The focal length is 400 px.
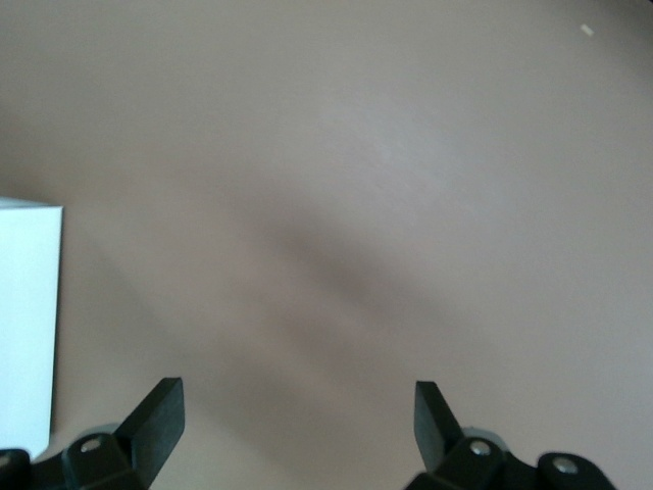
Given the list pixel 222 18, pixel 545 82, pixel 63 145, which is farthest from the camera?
pixel 63 145

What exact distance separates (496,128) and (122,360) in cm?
57.3

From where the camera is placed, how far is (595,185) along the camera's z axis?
1.472 ft

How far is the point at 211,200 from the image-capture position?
501 millimetres

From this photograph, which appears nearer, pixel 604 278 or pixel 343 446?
pixel 604 278

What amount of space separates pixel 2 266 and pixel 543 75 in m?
0.649

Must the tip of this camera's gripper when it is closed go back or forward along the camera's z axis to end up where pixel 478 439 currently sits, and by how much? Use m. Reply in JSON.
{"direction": "back", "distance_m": 0.058}

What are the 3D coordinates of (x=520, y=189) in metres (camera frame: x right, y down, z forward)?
(0.224, -0.067, 0.458)

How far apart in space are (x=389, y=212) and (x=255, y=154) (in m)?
0.179

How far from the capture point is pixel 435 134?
46.0 centimetres

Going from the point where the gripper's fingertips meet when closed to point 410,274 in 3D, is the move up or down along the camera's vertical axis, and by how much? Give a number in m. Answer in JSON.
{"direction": "up", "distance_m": 0.026}

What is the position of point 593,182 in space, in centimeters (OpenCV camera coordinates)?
(30.3, -7.4, 44.9)

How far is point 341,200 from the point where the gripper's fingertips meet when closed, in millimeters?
341

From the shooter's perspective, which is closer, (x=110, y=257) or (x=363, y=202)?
(x=363, y=202)

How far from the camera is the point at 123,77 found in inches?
19.36

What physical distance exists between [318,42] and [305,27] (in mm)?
24

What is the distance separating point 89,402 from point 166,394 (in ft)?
1.793

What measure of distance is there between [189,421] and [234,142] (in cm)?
38.6

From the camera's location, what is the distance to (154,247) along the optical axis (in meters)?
0.518

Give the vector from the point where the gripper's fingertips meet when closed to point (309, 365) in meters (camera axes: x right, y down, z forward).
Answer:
(-0.015, 0.097, 0.354)

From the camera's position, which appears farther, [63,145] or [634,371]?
[63,145]

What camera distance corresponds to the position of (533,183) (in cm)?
45.6

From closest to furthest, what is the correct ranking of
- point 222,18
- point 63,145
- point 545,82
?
point 545,82 → point 222,18 → point 63,145

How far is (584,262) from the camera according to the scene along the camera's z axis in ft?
1.515

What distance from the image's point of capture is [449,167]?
464 mm

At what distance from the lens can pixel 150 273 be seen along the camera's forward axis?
52.4 centimetres

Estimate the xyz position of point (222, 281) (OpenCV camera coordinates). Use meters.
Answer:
(-0.138, 0.045, 0.514)
